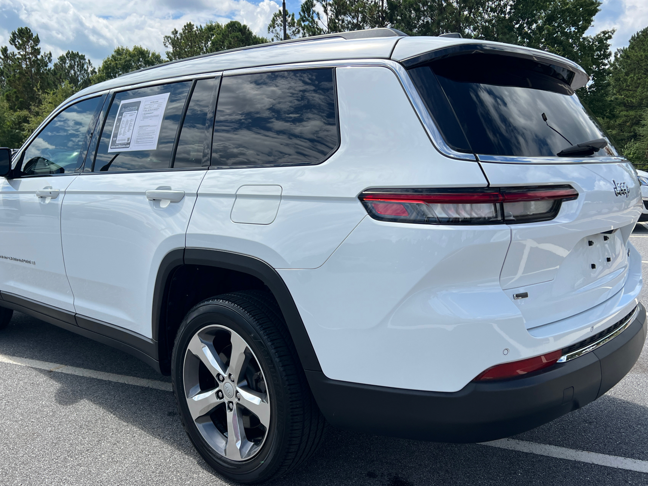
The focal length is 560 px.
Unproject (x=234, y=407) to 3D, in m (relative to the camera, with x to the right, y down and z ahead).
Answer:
(-0.41, 0.75, 2.49)

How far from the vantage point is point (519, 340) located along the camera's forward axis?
1904 millimetres

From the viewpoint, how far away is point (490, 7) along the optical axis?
33.1 metres

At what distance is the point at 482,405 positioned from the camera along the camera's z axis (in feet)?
6.24

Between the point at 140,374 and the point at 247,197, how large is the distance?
215 centimetres

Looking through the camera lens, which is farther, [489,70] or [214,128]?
[214,128]

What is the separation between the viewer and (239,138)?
2.55 metres

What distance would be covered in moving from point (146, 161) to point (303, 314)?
136cm

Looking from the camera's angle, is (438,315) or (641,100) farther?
(641,100)

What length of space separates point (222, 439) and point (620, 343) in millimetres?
1805

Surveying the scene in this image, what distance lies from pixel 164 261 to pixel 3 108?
5461cm

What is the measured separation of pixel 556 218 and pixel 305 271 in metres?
0.93

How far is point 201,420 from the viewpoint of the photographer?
8.64 ft

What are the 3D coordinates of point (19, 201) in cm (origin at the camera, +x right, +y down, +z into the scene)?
(-207, -28, 370)

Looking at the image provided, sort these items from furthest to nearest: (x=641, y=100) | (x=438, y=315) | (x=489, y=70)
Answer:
(x=641, y=100) → (x=489, y=70) → (x=438, y=315)

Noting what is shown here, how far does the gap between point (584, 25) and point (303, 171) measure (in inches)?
1545

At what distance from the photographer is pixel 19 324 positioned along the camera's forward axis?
5080 millimetres

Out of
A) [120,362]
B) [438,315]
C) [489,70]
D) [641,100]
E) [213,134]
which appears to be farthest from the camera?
[641,100]

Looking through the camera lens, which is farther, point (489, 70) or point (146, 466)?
point (146, 466)

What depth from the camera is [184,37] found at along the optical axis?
64320mm

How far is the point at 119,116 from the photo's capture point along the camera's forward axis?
323cm

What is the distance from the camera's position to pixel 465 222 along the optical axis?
1881 mm

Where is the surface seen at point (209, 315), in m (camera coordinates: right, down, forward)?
(-0.51, 0.33, 2.46)
